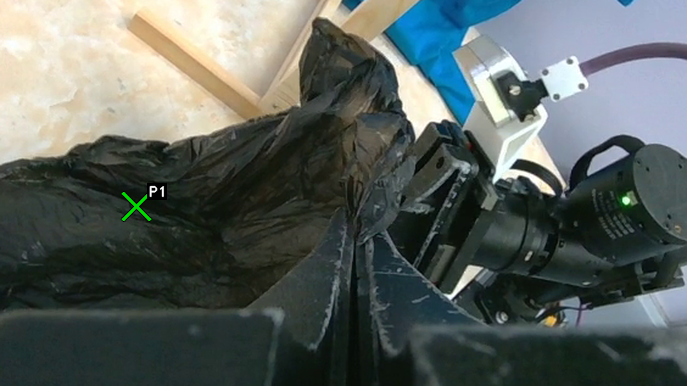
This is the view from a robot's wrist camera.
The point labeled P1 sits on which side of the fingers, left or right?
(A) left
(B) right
A
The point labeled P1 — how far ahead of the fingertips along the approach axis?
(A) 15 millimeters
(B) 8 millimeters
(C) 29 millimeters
C
